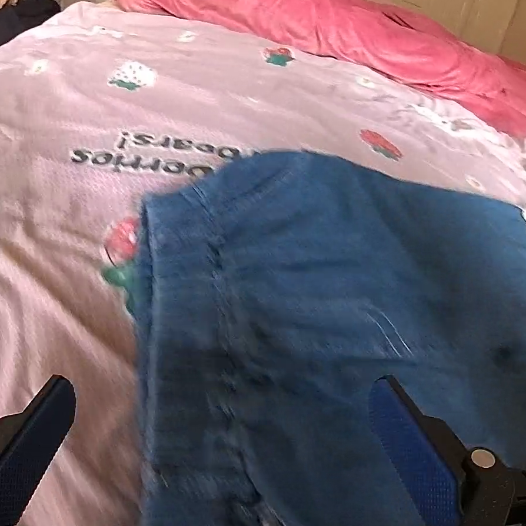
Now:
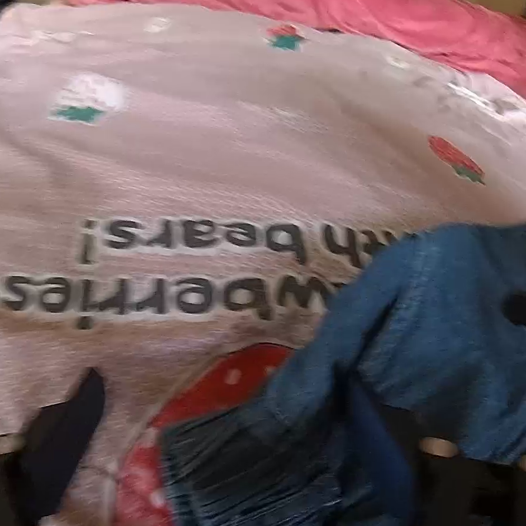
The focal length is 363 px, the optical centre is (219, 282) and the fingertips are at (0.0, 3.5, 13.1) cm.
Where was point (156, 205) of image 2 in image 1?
[163, 130]
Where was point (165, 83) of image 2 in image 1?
[183, 76]
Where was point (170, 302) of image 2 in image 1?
[161, 168]
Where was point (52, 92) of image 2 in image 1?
[108, 69]
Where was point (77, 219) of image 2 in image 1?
[119, 131]
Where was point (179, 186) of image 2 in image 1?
[178, 124]
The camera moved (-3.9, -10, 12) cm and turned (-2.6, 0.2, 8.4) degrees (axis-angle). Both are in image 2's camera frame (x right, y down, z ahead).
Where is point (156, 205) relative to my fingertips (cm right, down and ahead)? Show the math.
In image 1: (163, 130)
Lens distortion: too large to triangulate
Depth ≈ 17.1 cm
Right of the camera = (x − centre x) × depth ÷ focal length = (156 − 219) × 17.1 ÷ 363 = -3.0 cm
Down from the camera = (y − centre y) × depth ÷ focal length = (205 − 282) × 17.1 ÷ 363 = -3.6 cm
From the fingertips = (right, down, depth) − fingertips = (-3.0, -3.6, 17.1) − (0.0, 3.5, 13.1) = (-3.0, -7.1, 4.0) cm
Between the fingers? no
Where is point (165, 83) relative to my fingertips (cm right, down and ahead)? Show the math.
In image 1: (183, 76)
Lens distortion: too large to triangulate
Depth ≈ 25.3 cm
Right of the camera ≈ -4.2 cm
Down from the camera ≈ -15.6 cm
From the fingertips = (right, down, depth) − fingertips = (-4.2, -15.6, 25.3) − (0.0, 3.5, 13.1) = (-4.2, -19.1, 12.2) cm
Between the fingers? no
